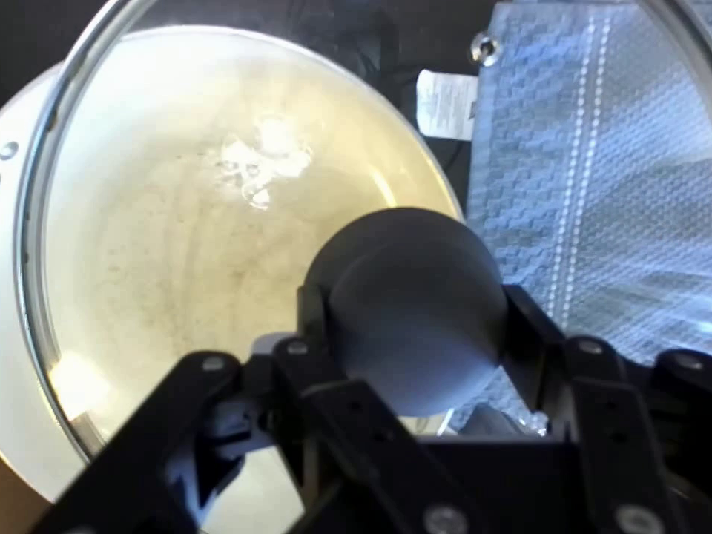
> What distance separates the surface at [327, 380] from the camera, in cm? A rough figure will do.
11 centimetres.
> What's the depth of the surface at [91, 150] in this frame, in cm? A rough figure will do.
21 centimetres.
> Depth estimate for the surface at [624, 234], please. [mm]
326 millimetres.
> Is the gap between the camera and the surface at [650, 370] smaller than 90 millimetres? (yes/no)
No.
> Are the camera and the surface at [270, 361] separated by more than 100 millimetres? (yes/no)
Yes.
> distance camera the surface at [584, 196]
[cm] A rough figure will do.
32 centimetres.
